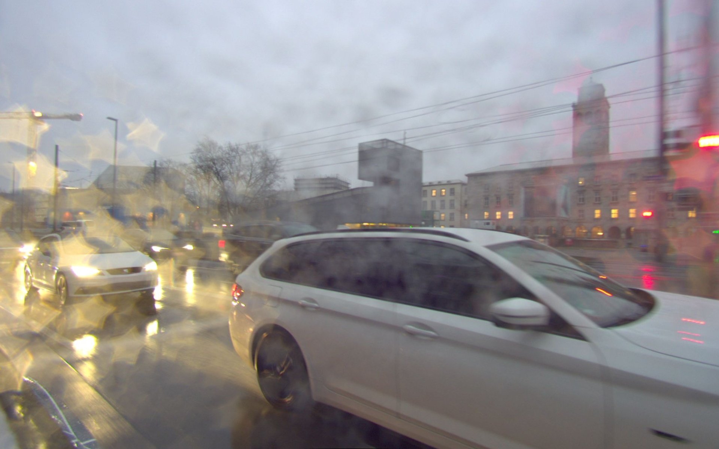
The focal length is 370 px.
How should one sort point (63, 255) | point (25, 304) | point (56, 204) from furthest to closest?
point (56, 204), point (25, 304), point (63, 255)

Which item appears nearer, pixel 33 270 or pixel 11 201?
pixel 33 270

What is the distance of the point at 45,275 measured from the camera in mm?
8027

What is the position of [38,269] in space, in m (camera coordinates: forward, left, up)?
(8.29, 6.99, -0.99)

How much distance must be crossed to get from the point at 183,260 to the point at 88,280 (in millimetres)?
7801

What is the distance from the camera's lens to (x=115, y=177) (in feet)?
84.0

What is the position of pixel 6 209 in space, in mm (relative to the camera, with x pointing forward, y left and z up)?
(48394, 44930, 1703)

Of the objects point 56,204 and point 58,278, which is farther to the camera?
point 56,204

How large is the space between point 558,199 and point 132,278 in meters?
58.3

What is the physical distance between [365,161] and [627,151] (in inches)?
1426

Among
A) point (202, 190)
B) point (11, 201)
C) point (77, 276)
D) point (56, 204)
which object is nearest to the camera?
point (77, 276)

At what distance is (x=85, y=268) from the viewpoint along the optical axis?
25.2ft

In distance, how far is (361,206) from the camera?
5138cm

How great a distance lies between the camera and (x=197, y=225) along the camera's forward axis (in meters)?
55.7

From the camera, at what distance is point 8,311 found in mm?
6937

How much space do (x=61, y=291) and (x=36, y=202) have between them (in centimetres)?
4538

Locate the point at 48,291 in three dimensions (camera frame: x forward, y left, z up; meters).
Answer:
(7.99, 6.54, -1.42)

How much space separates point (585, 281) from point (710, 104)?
7.67 metres

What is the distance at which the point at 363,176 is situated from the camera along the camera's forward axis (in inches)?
2015

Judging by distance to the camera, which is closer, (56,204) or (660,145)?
(660,145)

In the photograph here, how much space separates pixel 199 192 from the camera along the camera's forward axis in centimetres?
7221

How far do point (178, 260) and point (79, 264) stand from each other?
767cm

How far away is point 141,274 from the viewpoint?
841cm
